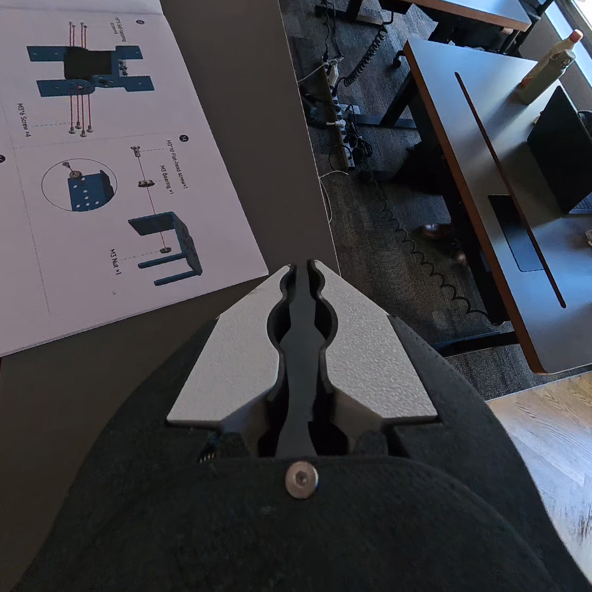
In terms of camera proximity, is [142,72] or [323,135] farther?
[323,135]

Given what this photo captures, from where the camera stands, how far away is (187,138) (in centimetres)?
16.8

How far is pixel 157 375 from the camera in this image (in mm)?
77

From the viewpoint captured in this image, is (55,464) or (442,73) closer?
(55,464)

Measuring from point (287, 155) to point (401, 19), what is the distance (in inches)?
123.32

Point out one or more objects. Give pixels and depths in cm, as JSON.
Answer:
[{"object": "black laptop", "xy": [566, 164], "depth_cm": 78.2}, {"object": "tall bottle", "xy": [548, 65], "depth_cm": 91.0}]

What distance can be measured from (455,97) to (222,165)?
1149mm

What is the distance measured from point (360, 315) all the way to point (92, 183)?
155 millimetres

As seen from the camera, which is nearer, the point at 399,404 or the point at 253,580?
the point at 253,580

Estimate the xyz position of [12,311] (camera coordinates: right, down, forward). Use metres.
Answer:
(-0.122, 0.006, 0.124)

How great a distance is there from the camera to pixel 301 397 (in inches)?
5.52

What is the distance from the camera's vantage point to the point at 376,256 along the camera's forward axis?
142.7 cm

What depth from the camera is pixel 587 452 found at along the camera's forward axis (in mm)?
1372

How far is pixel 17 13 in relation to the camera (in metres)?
0.165

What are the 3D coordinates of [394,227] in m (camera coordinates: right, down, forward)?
(0.560, -0.391, 1.510)

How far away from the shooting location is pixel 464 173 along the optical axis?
81.4cm

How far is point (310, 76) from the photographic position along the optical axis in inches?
67.34

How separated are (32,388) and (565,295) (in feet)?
3.563
